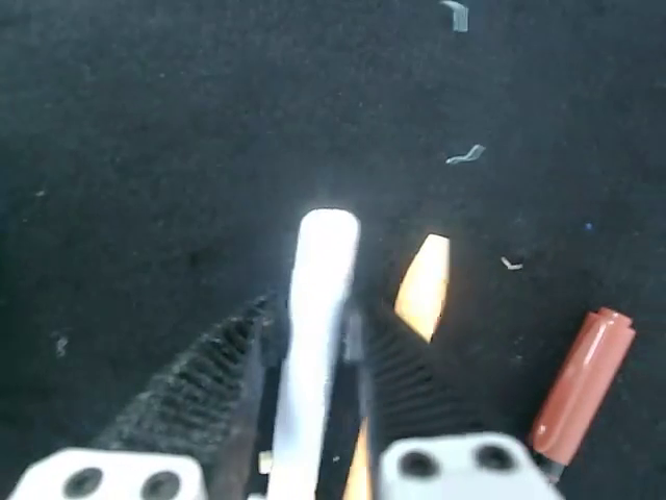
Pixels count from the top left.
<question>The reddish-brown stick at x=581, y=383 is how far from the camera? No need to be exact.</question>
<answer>About 12cm.</answer>
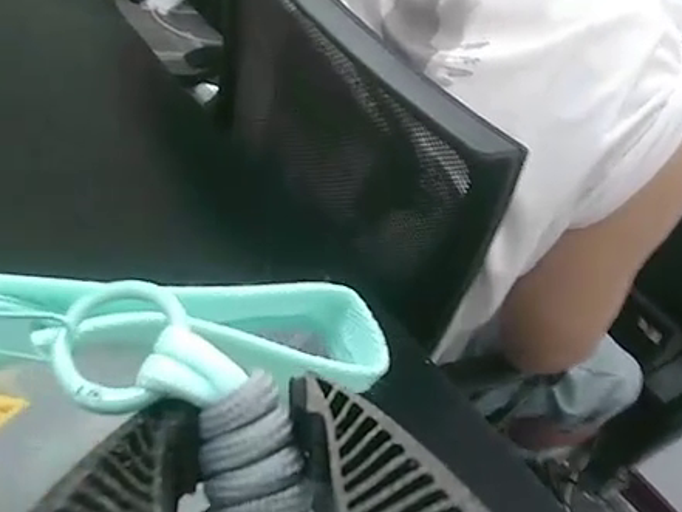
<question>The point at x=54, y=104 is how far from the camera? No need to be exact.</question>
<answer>About 49cm.</answer>
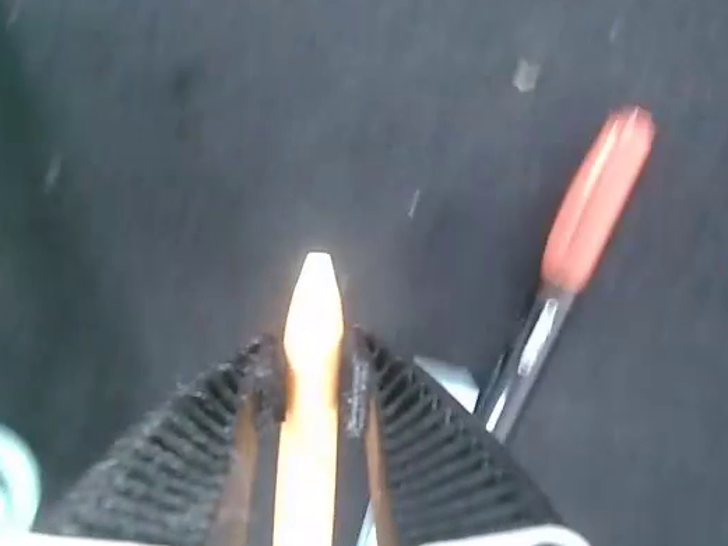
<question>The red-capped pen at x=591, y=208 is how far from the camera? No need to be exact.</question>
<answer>About 15cm.</answer>
